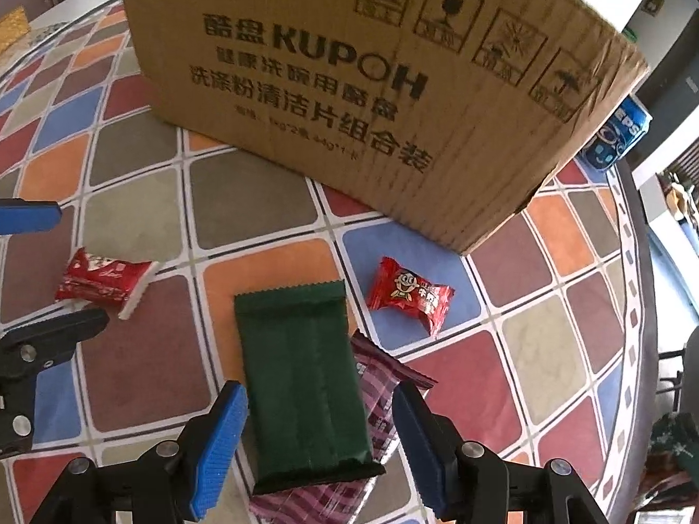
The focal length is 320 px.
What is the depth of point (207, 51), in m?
0.113
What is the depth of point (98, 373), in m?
0.130
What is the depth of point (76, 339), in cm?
10.5
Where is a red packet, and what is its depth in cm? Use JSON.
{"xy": [99, 282], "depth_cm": 12.6}
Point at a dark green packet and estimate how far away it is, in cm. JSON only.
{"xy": [298, 357], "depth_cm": 13.2}
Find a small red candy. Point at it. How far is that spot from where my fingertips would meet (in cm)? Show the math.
Where the fingertips would meet: pixel (322, 388), depth ≈ 12.9 cm
Small red candy: pixel (409, 296), depth ≈ 14.6 cm
Forward = object depth − fingertip depth = 14.6 − 12.9 = 1.7 cm
Right of the fingertips ≈ 4.1 cm
Down from the fingertips ≈ -3.8 cm
Straight-line distance = √(forward² + right² + down²) = √(1.7² + 4.1² + (-3.8)²) = 5.8 cm
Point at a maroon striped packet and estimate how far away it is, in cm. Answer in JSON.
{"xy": [382, 399], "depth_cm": 13.6}
